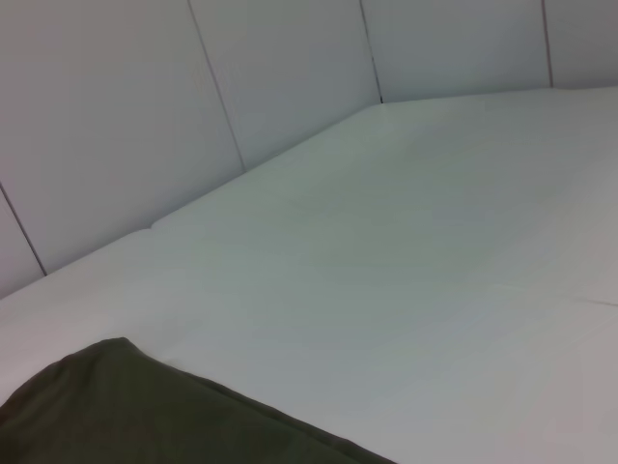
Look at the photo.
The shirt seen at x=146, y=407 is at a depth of 0.467 m.
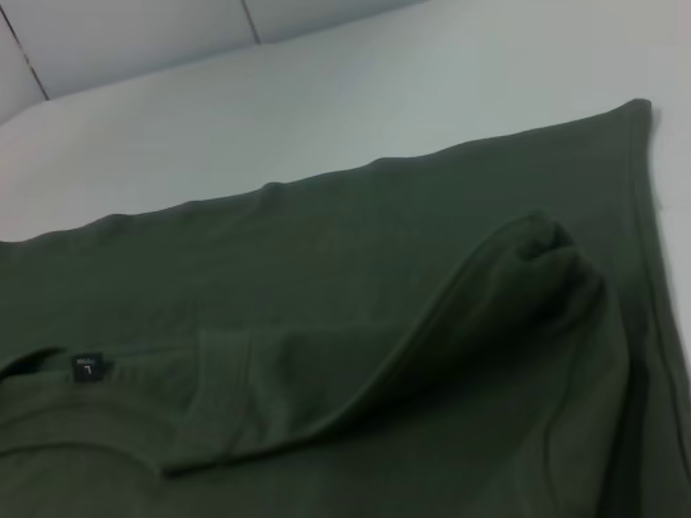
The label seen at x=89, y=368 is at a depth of 0.428 m.
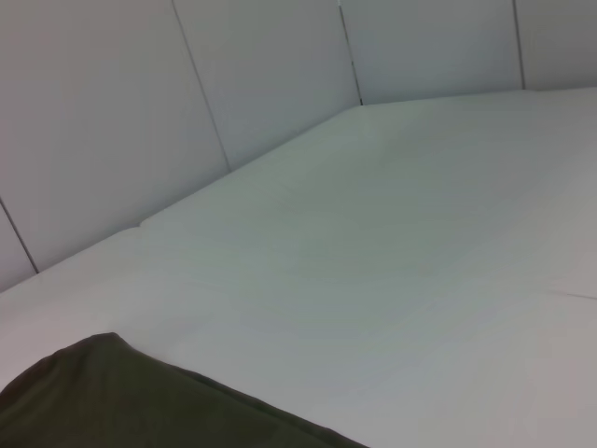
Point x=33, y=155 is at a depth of 0.837 m.
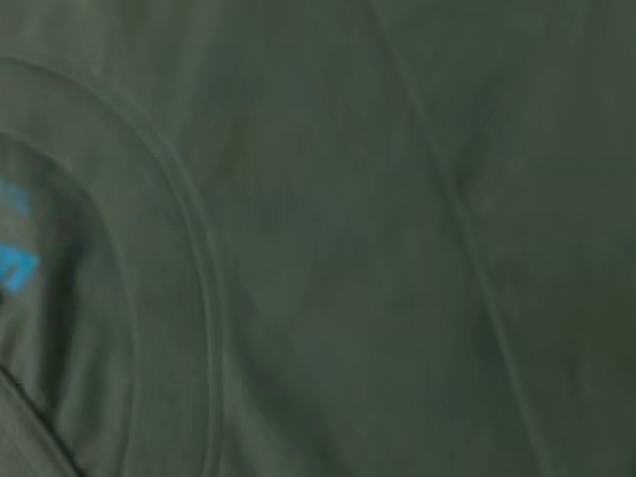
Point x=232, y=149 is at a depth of 0.277 m.
